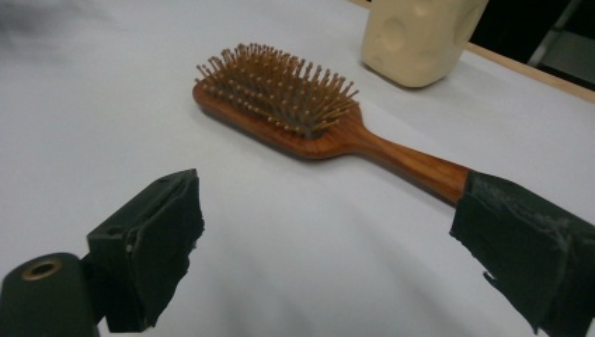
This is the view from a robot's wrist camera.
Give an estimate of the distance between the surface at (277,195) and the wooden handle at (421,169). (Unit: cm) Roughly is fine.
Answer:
10
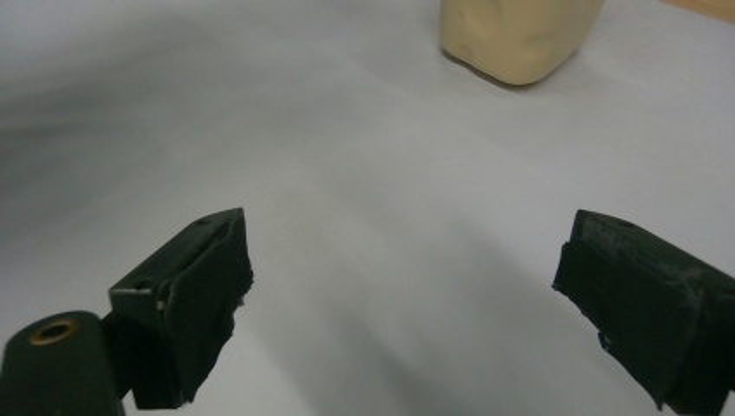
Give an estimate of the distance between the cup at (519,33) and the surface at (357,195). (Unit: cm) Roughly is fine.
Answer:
13
